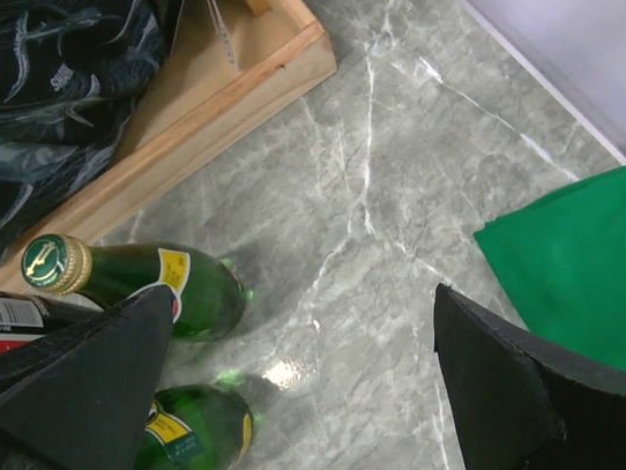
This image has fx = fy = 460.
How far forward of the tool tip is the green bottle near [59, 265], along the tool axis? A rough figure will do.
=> 4 cm
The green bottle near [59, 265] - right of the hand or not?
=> no
